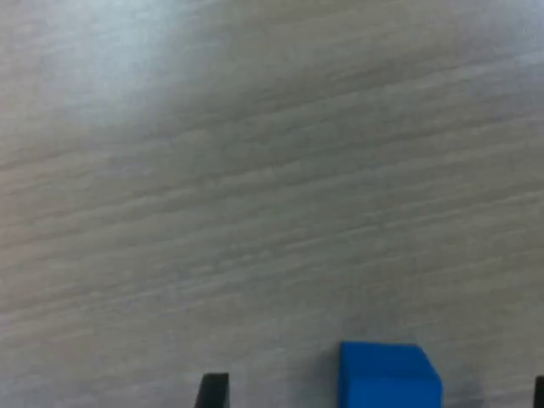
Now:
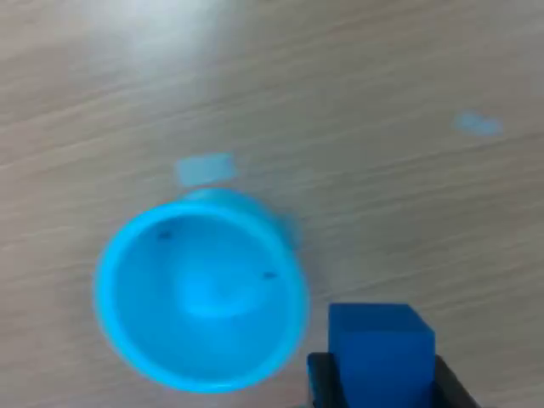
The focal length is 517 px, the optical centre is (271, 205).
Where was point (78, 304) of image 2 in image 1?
out of view
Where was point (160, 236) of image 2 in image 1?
out of view
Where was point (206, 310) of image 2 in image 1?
out of view
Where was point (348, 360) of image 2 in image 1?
moved
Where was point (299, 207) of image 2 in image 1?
out of view
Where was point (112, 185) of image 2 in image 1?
out of view
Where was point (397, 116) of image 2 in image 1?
[237, 360]
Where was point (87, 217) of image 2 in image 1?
out of view
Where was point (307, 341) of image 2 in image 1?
out of view
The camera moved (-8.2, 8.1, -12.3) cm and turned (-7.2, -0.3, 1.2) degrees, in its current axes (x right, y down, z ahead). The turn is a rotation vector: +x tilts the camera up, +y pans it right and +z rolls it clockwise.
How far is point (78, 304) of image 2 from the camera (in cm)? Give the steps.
In image 1: out of view, so can't triangulate
Depth by eye ≈ 33.5 cm
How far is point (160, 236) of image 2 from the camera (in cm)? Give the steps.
In image 1: out of view, so can't triangulate
Depth by eye ≈ 30.9 cm
